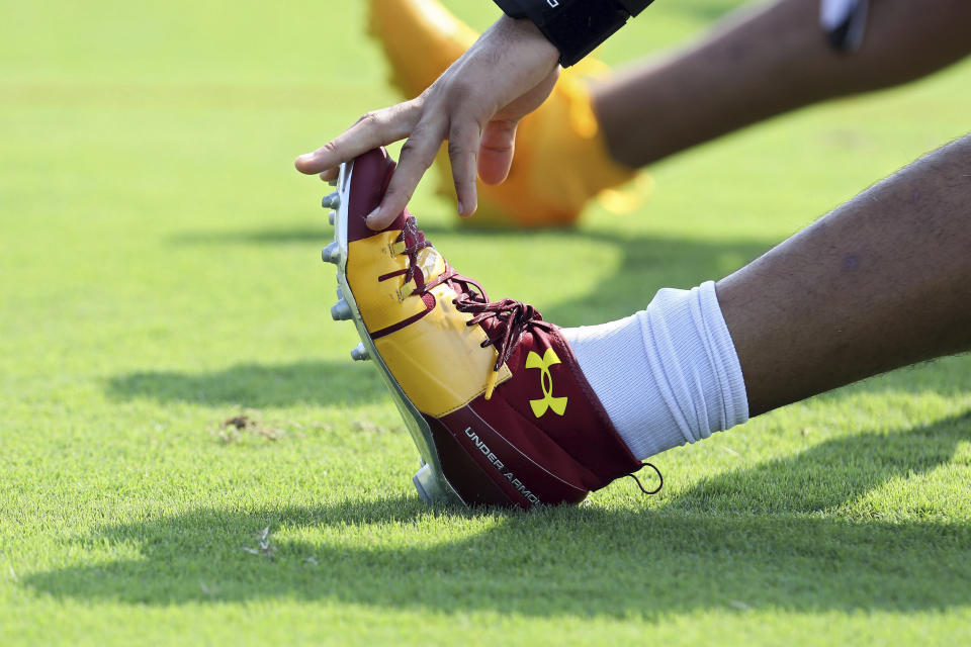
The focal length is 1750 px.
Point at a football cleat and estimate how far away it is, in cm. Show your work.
Position in the image: (465, 364)
Edge pixels: (335, 200), (578, 500)
Apparent size = sqrt((578 - 335)^2 + (500 - 200)^2) = 386 px
Actual size: about 28.7 cm
Depth = focal length * actual size / apparent size = 1750 * 28.7 / 386 = 130.1 cm
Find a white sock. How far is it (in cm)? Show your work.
Position in the image: (666, 370)
Edge pixels: (566, 340), (746, 396)
Apparent size = sqrt((746 - 566)^2 + (396 - 340)^2) = 189 px
Actual size: about 13.8 cm
Depth = focal length * actual size / apparent size = 1750 * 13.8 / 189 = 127.8 cm
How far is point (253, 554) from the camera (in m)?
1.199
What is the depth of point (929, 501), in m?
1.307
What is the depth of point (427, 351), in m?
1.294
